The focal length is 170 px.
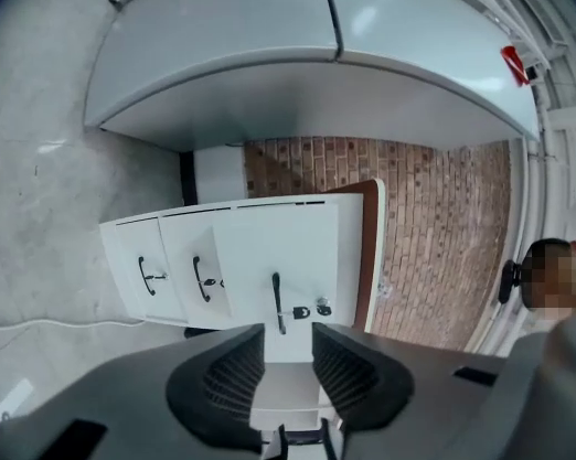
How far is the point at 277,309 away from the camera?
8.81 inches

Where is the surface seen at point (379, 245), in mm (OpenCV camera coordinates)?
(160, 26, 270)

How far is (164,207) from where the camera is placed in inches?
27.18

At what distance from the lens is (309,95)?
1.296 ft

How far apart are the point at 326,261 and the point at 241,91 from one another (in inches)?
17.97

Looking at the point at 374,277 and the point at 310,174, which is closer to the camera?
the point at 374,277

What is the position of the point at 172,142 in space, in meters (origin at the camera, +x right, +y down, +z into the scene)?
(-0.507, -0.392, 0.617)

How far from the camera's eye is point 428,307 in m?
0.957

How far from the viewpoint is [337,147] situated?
0.806m

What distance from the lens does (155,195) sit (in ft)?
2.053

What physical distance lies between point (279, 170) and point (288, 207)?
2.242ft

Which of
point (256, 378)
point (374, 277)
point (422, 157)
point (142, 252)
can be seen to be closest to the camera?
point (256, 378)

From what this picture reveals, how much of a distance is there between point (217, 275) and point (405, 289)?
1151 mm

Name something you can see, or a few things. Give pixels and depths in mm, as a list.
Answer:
- handle (278, 302): 221 mm

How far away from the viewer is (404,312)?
96.8cm

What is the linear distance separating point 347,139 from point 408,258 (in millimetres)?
798

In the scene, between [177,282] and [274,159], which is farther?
[274,159]

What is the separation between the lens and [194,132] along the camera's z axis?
1.895ft
